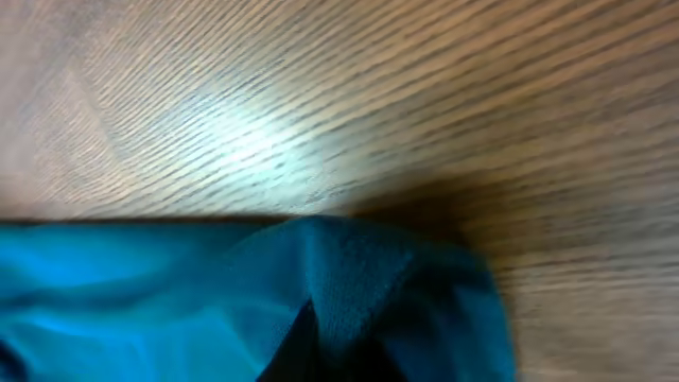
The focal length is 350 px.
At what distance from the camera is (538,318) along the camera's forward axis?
0.092 meters

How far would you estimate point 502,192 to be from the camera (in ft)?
0.289

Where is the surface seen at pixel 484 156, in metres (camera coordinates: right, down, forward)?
(0.038, -0.009, 0.088)

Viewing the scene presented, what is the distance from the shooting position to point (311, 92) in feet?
0.353

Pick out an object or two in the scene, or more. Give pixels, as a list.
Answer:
- shirt (350, 264)

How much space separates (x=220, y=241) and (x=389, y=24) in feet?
0.353

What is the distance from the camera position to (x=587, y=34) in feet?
0.234

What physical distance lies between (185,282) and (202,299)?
0.014m

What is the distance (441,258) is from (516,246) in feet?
0.063

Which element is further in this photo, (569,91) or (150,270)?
(150,270)

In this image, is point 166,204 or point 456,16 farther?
point 166,204

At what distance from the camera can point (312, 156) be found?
0.373 ft

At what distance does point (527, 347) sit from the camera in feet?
0.315

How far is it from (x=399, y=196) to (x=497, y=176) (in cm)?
2.7

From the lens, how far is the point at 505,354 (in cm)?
9.8

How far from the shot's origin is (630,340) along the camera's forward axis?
8.3 centimetres

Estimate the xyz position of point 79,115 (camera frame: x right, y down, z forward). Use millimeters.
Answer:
(-134, -39, 178)

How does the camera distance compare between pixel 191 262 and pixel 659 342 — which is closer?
pixel 659 342
